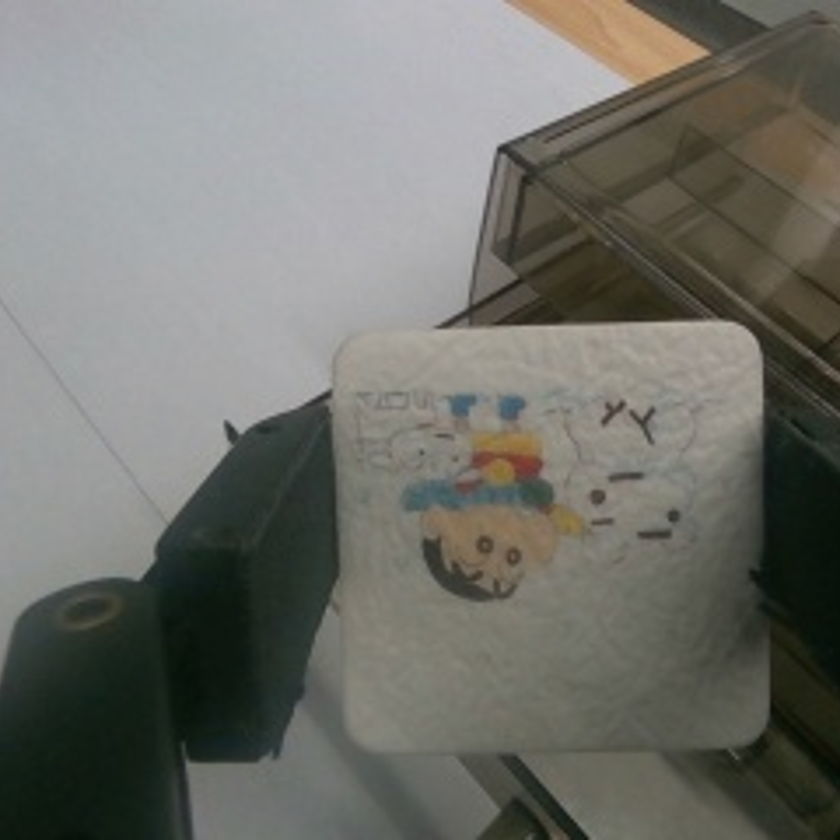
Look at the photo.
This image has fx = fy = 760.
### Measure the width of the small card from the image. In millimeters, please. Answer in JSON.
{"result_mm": 48}

